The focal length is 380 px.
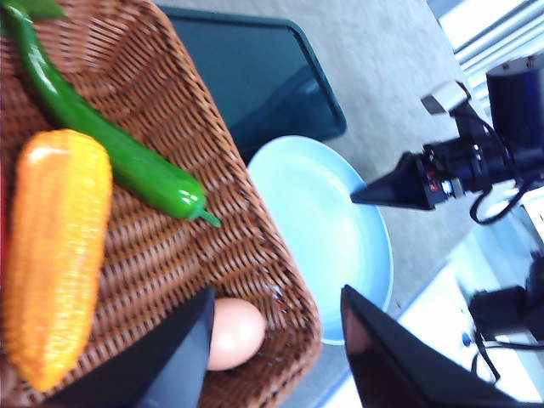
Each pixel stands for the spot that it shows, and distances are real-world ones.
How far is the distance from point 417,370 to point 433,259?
0.480m

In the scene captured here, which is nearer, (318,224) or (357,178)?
(318,224)

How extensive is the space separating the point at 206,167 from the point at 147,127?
6.0cm

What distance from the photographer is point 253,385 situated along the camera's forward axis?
0.789 ft

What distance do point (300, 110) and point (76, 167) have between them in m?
0.291

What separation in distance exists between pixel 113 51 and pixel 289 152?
0.181 m

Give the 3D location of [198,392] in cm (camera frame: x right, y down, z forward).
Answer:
(-2.3, 5.2, 10.7)

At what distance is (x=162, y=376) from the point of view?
8.1 centimetres

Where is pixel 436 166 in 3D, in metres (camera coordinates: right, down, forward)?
(0.152, -0.037, 0.383)

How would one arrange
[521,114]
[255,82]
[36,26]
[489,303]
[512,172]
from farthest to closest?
1. [489,303]
2. [255,82]
3. [512,172]
4. [521,114]
5. [36,26]

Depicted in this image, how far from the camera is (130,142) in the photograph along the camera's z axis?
0.260m

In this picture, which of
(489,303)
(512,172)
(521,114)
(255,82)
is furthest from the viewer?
(489,303)

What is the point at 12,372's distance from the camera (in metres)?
0.187

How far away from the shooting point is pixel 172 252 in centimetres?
28.4

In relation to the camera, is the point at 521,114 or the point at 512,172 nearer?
the point at 521,114

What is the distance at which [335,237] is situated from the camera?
1.354 feet

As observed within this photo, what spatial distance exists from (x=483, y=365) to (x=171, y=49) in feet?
1.692

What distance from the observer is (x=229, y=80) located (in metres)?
0.393

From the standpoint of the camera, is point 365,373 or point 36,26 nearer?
point 365,373

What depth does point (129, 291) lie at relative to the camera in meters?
0.254

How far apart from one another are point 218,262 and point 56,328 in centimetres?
12.4

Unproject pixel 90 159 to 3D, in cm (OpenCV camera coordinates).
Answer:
(-10.8, -2.5, 21.8)

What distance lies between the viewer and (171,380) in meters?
0.086
